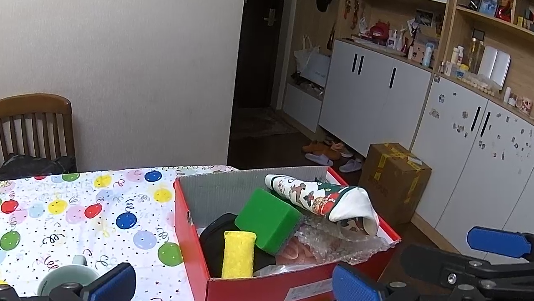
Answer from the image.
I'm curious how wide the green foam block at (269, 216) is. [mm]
Approximately 61 mm.
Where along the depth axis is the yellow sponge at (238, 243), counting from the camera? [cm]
Approximately 40.3 cm.
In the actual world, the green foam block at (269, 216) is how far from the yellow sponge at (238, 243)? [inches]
Approximately 2.2 in.
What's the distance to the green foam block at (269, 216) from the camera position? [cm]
Approximately 41.7 cm.
